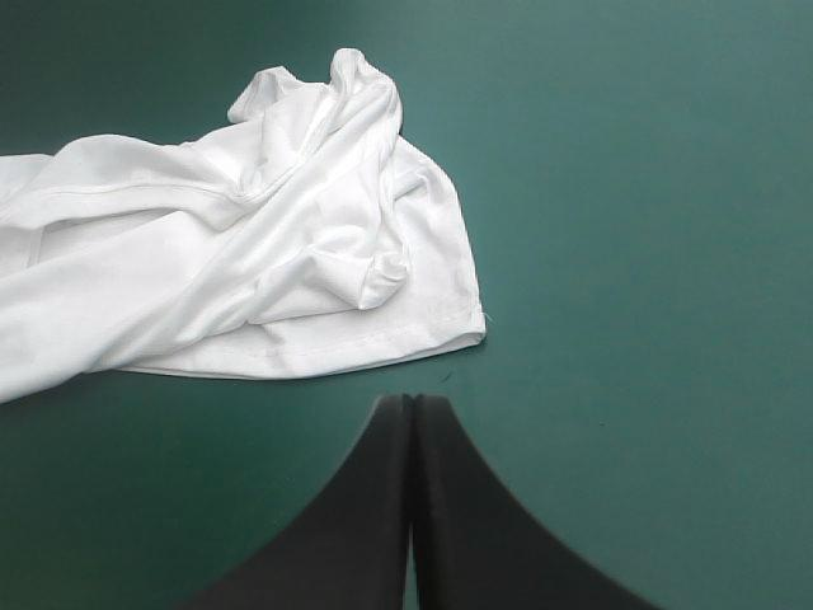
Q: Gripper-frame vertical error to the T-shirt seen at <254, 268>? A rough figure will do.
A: down 0.06 m
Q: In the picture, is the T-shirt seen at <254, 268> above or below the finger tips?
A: above
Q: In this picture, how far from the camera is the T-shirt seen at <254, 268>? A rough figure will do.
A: 0.40 m
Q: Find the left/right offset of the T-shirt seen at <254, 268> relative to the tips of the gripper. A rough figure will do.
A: left 0.10 m
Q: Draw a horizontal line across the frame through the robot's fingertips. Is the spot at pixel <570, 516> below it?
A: yes
